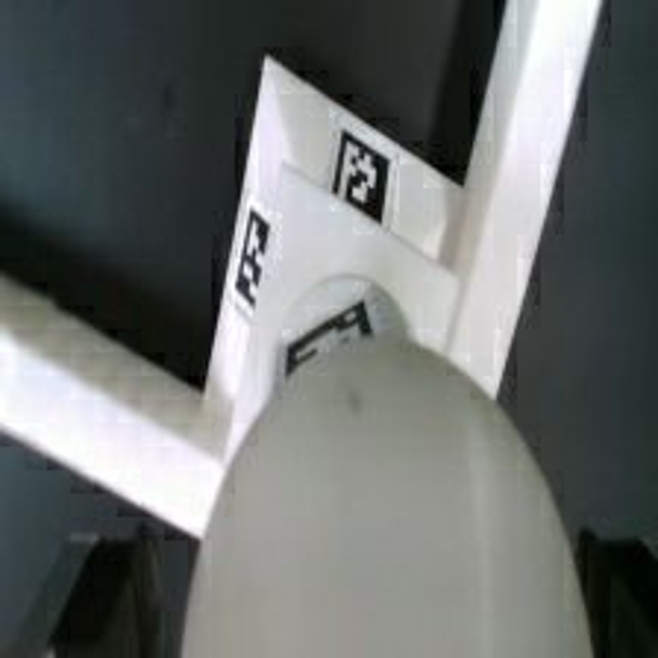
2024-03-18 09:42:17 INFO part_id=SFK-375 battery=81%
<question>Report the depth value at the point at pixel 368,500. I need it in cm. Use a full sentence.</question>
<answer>The estimated depth of the point at pixel 368,500 from the camera is 7.0 centimetres.</answer>
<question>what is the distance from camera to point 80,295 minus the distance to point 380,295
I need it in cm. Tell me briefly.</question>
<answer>Relative to point 380,295, point 80,295 is further back by 7.3 centimetres.</answer>
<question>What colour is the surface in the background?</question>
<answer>Dark grey</answer>
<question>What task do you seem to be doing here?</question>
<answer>I seem to be working with the white pieces that carry printed markers, but the exact task isn't clear.</answer>
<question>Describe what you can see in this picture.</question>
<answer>A large smooth, rounded pale grey object fills the lower part of the view, in front of white angular pieces carrying black-and-white square markers, all against a dark background.</answer>
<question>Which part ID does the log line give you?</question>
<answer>The part ID in the log line is SFK-375.</answer>
